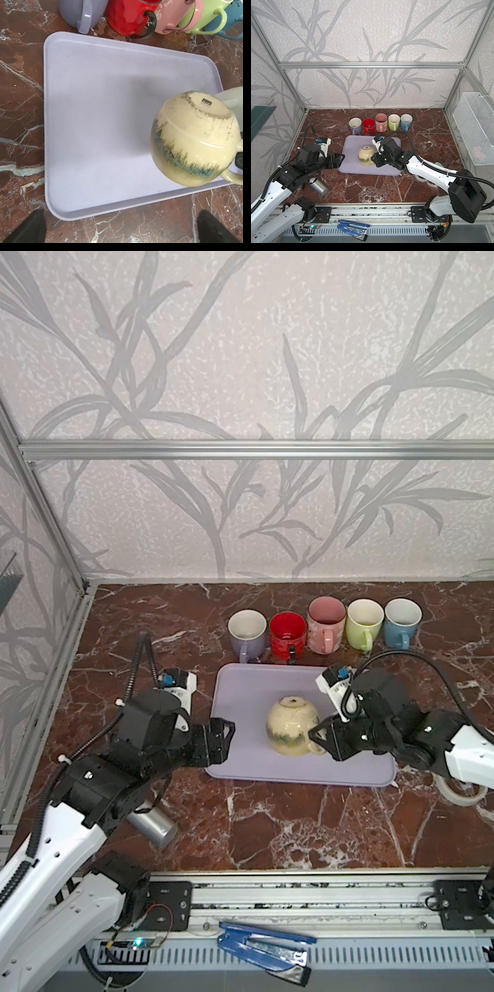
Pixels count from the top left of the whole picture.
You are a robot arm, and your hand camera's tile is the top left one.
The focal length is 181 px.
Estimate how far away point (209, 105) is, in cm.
20.2
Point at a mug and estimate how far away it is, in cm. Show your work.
Location: (193, 139)
Edges: (150, 140), (240, 137)
Size in pixels = √((240 − 150)² + (140 − 137)²) = 90 px
Actual size ≈ 9.7 cm
Depth = focal length × actual size / size in pixels = 181 × 9.7 / 90 = 19.5 cm
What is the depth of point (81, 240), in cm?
24.0
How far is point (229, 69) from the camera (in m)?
0.477
